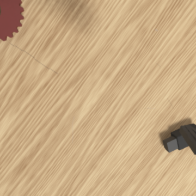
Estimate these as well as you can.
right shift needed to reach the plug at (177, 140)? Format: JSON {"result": true}
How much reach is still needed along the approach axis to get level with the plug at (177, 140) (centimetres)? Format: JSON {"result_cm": 7.3}
